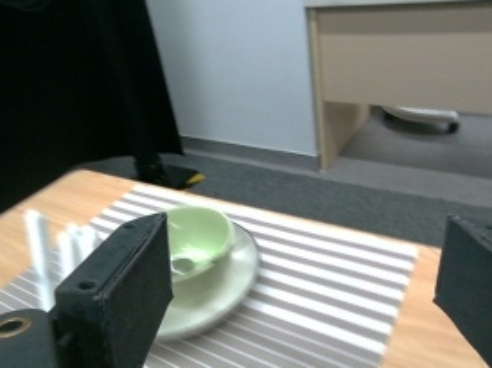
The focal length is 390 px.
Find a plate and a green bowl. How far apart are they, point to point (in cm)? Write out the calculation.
Plate: pixel (225, 282), depth: about 40.8 cm
Green bowl: pixel (200, 228), depth: about 44.8 cm
Difference in the image plane: about 6.4 cm
Depth difference = 44.8 - 40.8 = 4.0 cm
Distance = sqrt(difference in the image plane^2 + depth difference^2) = sqrt(6.4^2 + 4.0^2) = 7.5 cm
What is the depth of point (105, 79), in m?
1.681
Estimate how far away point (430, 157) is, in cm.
168.1
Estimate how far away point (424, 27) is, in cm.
121.5
